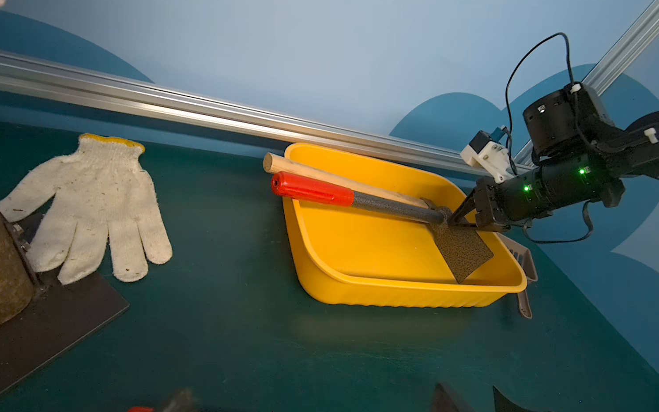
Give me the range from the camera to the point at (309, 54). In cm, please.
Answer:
about 44.3cm
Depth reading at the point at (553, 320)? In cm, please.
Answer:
about 51.1cm
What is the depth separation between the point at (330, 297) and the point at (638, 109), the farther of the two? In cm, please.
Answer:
about 28.0cm
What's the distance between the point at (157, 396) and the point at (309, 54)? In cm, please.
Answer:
about 42.6cm
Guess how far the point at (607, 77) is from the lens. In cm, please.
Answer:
about 62.6cm
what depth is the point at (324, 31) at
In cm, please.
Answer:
about 42.9cm
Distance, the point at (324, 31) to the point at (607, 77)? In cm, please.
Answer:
about 57.9cm
